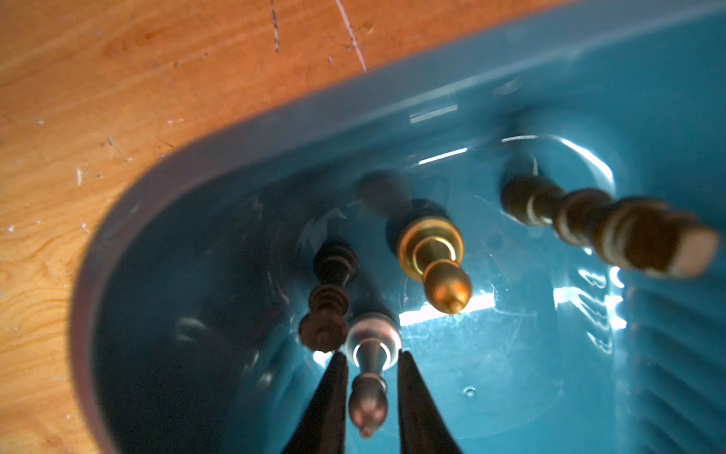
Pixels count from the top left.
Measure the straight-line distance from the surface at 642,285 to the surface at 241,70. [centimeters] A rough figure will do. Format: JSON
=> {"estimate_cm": 17}
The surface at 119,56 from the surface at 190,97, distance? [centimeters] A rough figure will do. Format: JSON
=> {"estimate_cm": 3}
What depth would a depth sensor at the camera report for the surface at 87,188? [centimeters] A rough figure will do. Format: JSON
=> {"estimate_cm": 11}
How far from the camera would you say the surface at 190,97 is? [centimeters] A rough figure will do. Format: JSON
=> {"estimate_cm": 10}
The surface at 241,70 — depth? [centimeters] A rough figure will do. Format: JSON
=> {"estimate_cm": 9}
